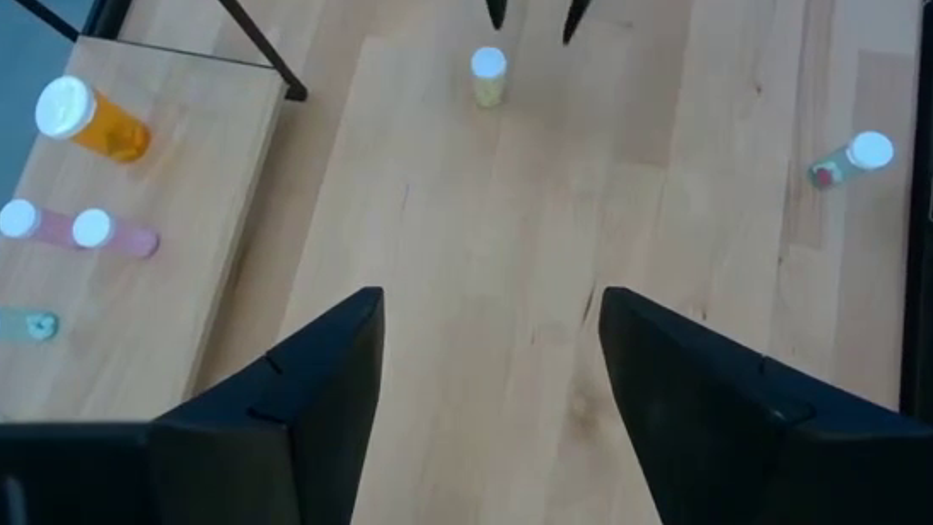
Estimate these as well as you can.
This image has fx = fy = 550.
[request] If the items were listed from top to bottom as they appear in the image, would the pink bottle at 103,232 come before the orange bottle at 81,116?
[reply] no
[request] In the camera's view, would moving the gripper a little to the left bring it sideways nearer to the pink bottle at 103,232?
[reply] yes
